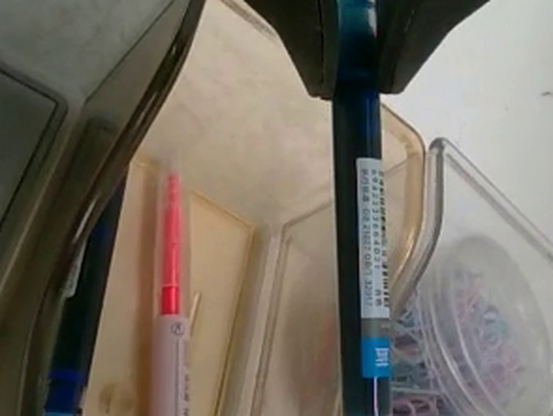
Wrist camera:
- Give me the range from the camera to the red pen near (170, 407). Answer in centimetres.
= 18.9
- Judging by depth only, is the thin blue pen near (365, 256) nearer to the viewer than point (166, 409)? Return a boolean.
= True
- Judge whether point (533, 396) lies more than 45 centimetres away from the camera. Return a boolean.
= False
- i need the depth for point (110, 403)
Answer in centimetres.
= 18.8
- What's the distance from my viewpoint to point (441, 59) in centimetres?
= 38.8
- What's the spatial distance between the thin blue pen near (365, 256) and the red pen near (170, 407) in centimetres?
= 8.5
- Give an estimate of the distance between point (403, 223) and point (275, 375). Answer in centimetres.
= 6.1
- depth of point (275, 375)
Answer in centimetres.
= 22.3
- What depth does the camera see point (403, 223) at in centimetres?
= 20.0
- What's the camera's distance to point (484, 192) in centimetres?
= 22.2
